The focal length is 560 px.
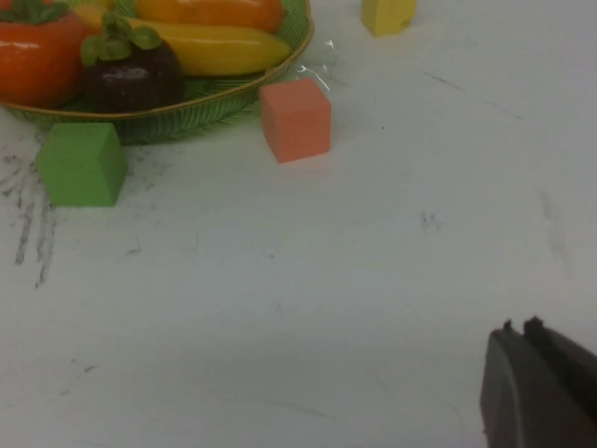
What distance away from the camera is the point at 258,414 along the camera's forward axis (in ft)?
0.78

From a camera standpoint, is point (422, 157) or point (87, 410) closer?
point (87, 410)

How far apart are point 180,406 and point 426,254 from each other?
0.15 m

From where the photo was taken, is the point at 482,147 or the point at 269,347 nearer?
the point at 269,347

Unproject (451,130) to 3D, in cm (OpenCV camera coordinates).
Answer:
(10.2, -6.2, 37.9)

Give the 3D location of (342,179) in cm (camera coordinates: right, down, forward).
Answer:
(2.7, -2.7, 34.7)

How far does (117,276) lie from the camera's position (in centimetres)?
29.5

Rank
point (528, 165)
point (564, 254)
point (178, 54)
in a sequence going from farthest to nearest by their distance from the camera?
1. point (178, 54)
2. point (528, 165)
3. point (564, 254)

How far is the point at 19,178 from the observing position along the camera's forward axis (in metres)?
0.35

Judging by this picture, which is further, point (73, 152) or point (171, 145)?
point (171, 145)

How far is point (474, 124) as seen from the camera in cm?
38.3

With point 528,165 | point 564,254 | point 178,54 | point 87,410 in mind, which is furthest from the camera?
point 178,54

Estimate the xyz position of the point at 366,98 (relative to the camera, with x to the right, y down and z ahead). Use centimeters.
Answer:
(5.0, -9.2, 41.3)

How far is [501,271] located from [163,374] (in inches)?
6.88

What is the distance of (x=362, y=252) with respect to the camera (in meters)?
0.30

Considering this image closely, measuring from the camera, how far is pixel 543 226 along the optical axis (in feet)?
1.03

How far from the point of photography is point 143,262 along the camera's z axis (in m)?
0.30

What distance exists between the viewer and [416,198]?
333mm

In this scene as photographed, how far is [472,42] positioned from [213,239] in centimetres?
28.8

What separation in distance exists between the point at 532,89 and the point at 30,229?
1.141ft

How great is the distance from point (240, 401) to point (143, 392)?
0.140ft

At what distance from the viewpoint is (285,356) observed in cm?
25.7

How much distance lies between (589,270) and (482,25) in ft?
0.90
